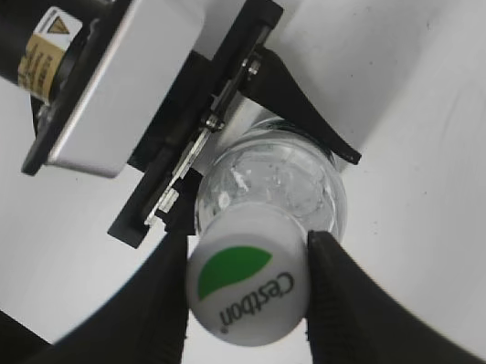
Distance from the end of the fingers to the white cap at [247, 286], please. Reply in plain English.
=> The separation between the fingertips and the white cap at [247, 286] measures 1.6 cm.
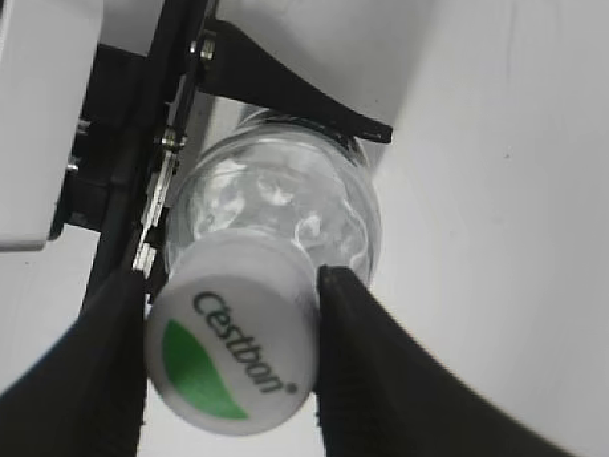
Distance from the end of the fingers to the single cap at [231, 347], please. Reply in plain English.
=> The separation between the fingertips and the single cap at [231, 347] measures 0.7 cm.
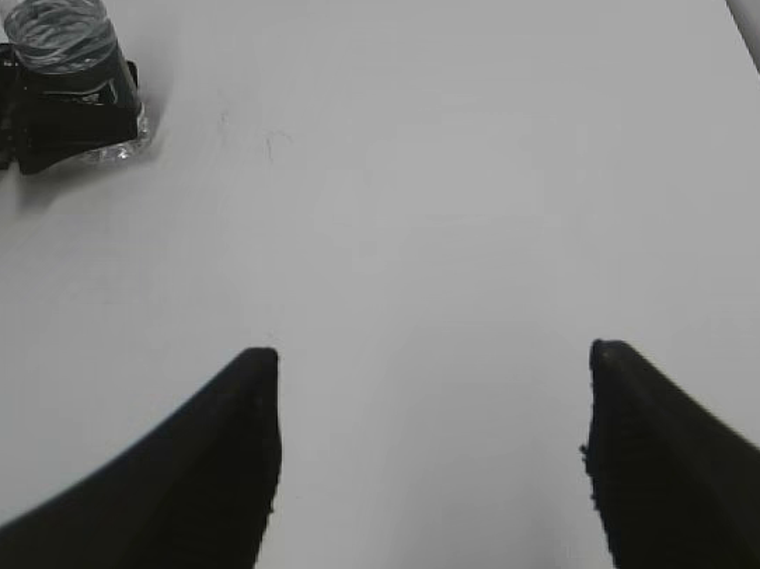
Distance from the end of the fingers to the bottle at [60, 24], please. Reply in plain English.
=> The separation between the fingertips and the bottle at [60, 24] measures 40.1 cm.
